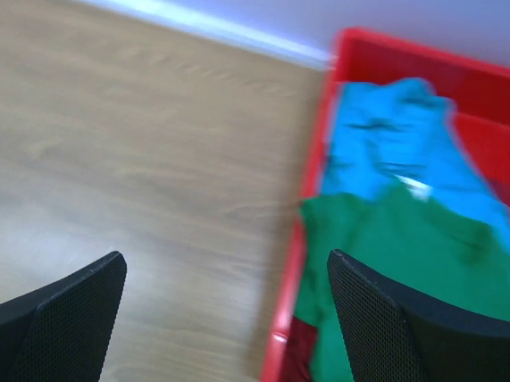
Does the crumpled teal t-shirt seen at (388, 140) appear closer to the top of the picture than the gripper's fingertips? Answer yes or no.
Yes.
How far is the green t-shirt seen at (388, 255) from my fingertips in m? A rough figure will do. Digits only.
0.24
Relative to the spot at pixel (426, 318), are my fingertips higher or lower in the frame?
Higher.
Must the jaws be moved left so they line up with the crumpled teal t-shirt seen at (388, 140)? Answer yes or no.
No.
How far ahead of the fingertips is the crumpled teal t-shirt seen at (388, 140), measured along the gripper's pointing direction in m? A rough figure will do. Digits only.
0.25
